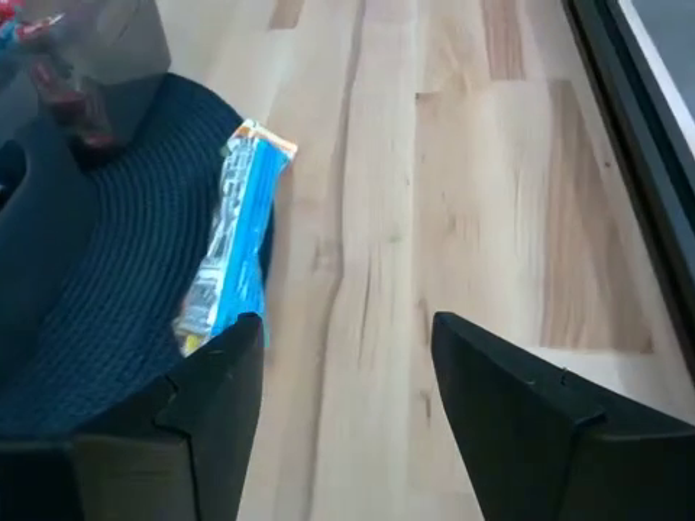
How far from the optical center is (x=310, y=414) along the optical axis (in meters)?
0.175

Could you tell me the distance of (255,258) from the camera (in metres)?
0.191

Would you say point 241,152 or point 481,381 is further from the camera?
point 241,152

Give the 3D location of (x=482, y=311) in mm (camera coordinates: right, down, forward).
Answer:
(54, 21, 195)

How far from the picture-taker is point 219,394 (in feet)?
0.223

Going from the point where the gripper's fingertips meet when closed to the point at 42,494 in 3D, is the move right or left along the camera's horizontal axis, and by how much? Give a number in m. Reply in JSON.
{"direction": "left", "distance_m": 0.025}

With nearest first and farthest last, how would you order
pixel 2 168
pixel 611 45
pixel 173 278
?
pixel 173 278, pixel 2 168, pixel 611 45

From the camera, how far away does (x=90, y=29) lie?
0.776 feet

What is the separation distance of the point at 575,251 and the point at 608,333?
4.0 cm

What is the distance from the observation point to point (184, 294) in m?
0.209

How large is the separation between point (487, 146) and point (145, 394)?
0.228 meters

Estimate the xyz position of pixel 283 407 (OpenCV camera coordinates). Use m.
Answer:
(-0.025, 0.055, 0.177)

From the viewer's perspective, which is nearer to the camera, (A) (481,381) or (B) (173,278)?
(A) (481,381)

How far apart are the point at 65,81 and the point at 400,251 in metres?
0.186

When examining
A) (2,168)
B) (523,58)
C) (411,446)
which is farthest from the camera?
(523,58)

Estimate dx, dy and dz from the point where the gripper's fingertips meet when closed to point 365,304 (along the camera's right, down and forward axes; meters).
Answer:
(0.005, 0.001, 0.092)

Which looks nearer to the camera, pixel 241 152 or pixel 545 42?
pixel 241 152

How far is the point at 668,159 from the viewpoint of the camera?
0.718 feet

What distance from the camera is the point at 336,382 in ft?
0.596

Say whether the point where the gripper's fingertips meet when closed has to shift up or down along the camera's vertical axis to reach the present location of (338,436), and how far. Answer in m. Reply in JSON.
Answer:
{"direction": "down", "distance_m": 0.045}

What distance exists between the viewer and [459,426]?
0.094 meters

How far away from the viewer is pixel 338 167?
0.253 meters

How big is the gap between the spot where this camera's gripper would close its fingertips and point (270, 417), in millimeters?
83

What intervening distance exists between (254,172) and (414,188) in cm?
8.0

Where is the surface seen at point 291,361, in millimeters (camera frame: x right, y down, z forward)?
(-23, 40, 188)

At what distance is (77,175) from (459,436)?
8.62 inches

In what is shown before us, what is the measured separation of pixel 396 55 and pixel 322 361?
21.9 cm
